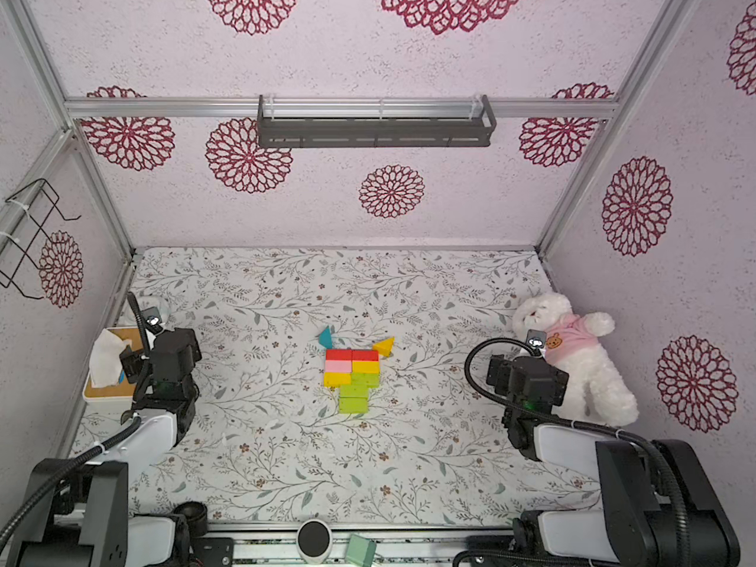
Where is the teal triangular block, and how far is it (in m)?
(325, 337), 1.038 m
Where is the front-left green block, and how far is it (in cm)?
(349, 404), 95.0 cm
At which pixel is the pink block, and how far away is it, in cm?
(338, 365), 99.1 cm
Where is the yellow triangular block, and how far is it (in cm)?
(385, 347), 102.1 cm
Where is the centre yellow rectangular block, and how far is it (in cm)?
(369, 365), 99.5 cm
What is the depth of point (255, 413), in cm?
93.1
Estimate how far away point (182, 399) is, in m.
0.703
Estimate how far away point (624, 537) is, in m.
0.455
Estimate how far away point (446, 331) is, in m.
1.065
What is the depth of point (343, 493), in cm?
83.1
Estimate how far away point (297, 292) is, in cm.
114.1
